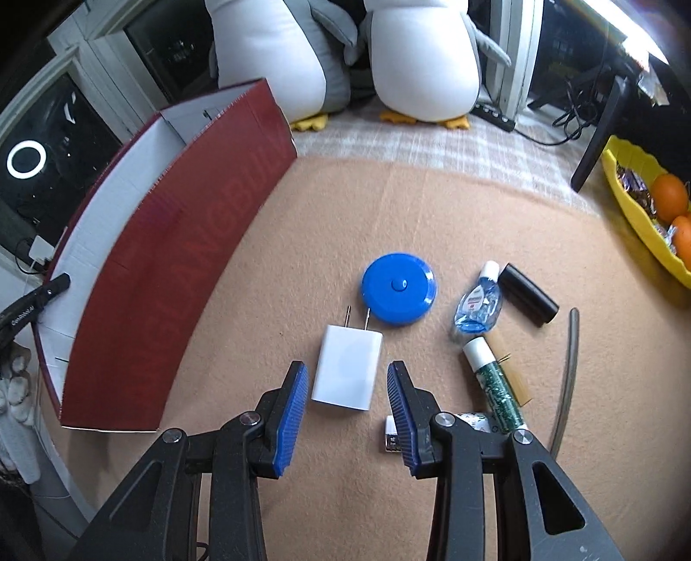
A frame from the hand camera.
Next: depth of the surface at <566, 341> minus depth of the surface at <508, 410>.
2.5 centimetres
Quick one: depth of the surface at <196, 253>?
18.0 centimetres
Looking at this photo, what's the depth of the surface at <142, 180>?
24.3 centimetres
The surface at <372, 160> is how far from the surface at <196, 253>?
18.4 centimetres
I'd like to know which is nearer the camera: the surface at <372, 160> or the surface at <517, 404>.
the surface at <517, 404>
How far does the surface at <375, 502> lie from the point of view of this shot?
13.6 centimetres
